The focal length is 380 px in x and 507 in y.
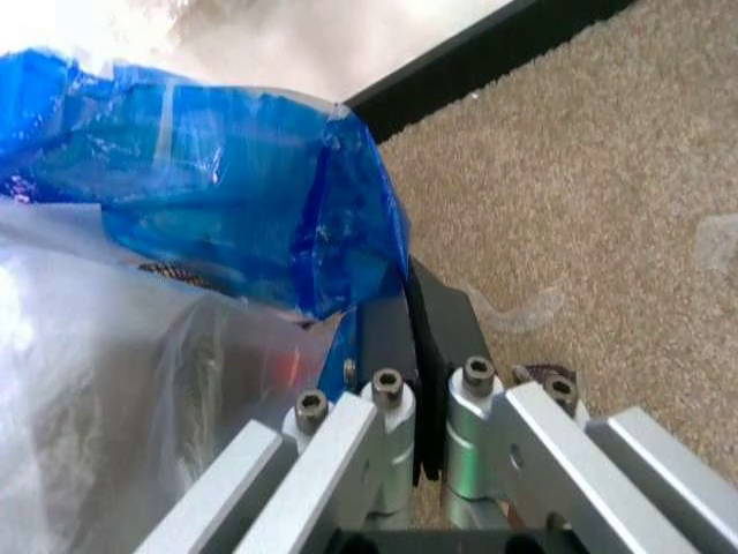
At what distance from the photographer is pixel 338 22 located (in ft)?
1.038

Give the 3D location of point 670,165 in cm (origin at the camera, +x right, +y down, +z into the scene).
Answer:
(22.0, -6.0, 26.7)

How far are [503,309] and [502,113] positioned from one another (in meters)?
0.143

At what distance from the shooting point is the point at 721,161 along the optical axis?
0.833ft

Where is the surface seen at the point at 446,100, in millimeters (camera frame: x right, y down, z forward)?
(80, -129, 366)

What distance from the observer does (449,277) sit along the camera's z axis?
31.4 cm

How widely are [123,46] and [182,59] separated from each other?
41 mm

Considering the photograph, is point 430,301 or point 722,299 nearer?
point 430,301

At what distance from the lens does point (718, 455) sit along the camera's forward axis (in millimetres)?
207

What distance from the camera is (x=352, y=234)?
0.124 metres

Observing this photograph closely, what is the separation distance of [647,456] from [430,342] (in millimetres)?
50

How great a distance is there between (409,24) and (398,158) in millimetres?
93

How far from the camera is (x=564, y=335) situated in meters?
0.261

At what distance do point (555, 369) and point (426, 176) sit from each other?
0.173m

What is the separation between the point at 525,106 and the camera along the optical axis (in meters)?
0.333

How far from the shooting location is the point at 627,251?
0.261m

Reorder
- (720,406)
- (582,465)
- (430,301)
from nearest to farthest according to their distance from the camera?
(582,465) < (430,301) < (720,406)

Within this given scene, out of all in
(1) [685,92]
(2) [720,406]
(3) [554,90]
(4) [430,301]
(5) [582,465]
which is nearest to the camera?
(5) [582,465]

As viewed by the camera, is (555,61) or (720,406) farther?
(555,61)

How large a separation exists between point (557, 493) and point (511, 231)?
10.18 inches

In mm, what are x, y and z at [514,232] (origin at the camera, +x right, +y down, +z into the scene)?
(121, -27, 302)

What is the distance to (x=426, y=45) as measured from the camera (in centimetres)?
33.6

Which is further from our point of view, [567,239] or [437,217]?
[437,217]
